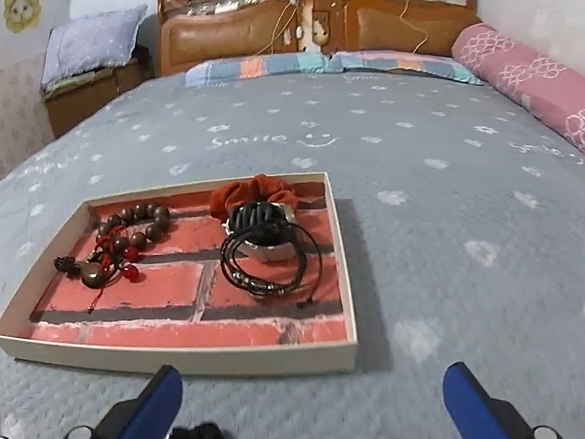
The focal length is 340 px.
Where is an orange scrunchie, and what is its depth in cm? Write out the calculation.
Pixel: (262, 188)
Edges: (209, 203), (293, 189)
Apparent size = √((293 - 209)² + (203 - 189)²) = 85 px
Real size ≈ 9.0 cm
Depth = focal length · real size / apparent size = 340 · 9.0 / 85 = 36.0 cm
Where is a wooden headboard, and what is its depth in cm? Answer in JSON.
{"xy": [332, 4], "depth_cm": 132.8}
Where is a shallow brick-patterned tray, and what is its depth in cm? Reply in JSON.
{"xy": [184, 319], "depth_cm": 26.1}
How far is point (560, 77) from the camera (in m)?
0.740
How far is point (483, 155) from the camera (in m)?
0.509
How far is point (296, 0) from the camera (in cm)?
132.7
